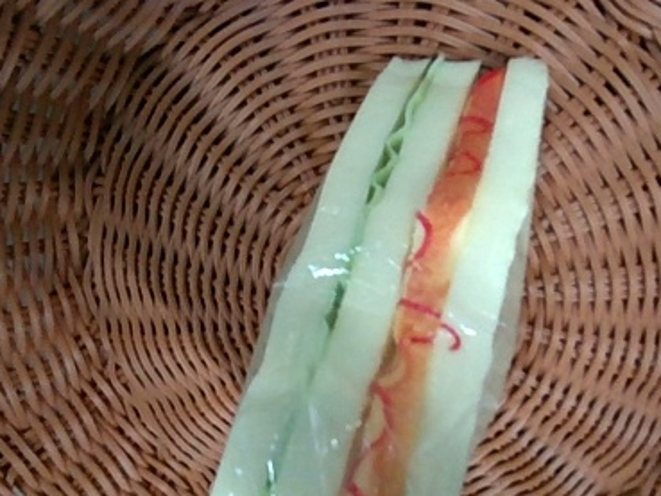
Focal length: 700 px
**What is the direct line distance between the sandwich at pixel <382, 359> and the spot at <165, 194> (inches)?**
About 4.9 inches.

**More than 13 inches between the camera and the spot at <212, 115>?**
No.

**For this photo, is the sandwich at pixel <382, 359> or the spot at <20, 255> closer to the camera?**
The sandwich at pixel <382, 359>.

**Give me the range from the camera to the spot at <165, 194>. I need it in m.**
About 0.242 metres.

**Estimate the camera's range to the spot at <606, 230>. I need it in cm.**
About 21.0 centimetres.

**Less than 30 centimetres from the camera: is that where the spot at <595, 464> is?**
Yes.

